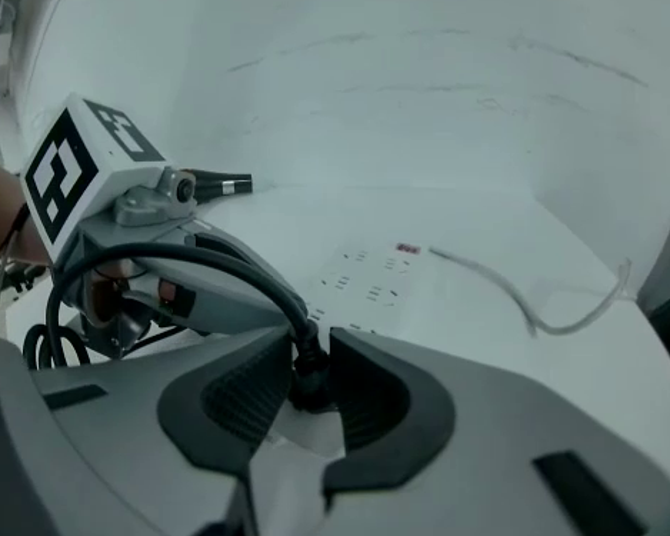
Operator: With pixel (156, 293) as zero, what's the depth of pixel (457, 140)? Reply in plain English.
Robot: Approximately 10.0 inches.
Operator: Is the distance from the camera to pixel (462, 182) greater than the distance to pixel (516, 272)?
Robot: Yep
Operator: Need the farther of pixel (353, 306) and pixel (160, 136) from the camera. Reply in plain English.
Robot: Probably pixel (160, 136).
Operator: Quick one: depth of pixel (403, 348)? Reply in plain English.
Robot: About 3.5 inches.
